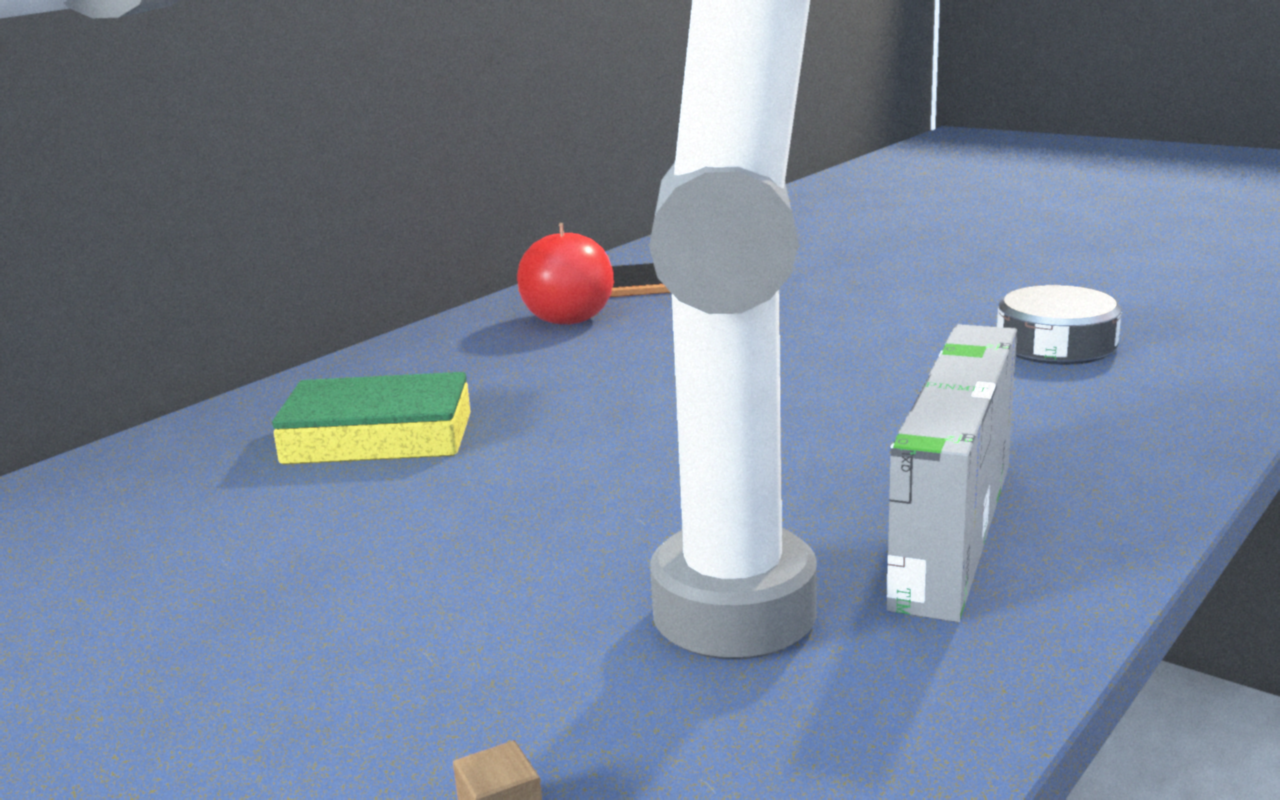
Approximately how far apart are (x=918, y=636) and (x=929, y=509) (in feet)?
0.196

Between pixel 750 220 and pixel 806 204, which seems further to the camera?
pixel 806 204

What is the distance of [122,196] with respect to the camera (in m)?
0.865

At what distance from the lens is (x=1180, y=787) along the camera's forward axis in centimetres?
157.5

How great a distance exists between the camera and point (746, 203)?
496 mm

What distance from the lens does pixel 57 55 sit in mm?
812

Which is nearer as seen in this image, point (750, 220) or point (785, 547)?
point (750, 220)

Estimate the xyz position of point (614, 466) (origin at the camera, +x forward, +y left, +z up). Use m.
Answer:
(0.773, 0.016, -0.041)

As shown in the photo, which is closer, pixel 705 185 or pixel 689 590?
pixel 705 185

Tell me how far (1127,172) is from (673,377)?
793mm

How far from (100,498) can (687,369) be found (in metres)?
0.423

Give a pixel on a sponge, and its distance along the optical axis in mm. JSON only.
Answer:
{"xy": [373, 418], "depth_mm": 788}

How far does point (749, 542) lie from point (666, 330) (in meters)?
0.459

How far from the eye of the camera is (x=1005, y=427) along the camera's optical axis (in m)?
0.702

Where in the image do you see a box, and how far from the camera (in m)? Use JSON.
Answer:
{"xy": [950, 473], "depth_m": 0.564}

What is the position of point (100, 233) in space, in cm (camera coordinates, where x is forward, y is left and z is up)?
(85.8, 36.7, 11.3)

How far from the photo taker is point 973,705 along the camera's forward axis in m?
0.531

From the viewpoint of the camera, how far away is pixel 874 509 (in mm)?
702

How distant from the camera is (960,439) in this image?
57.3cm
